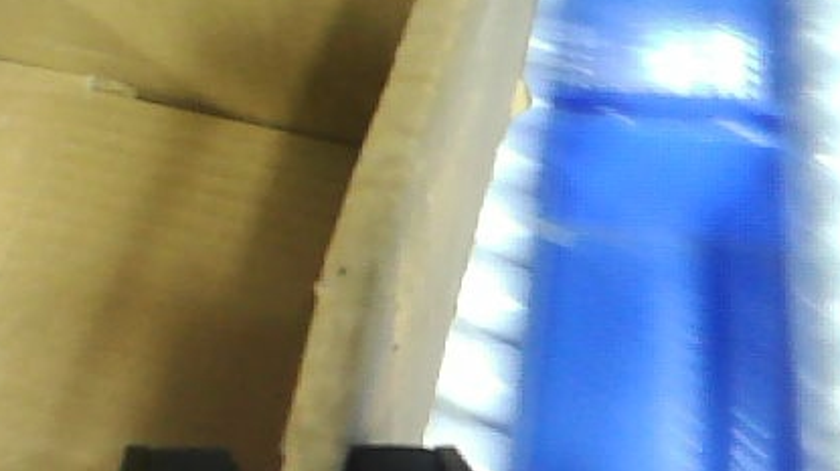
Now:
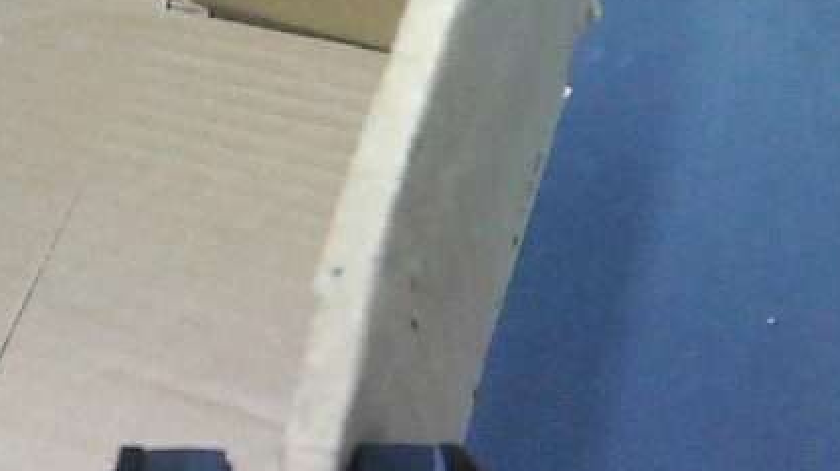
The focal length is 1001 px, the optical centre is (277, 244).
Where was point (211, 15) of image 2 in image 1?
[137, 96]
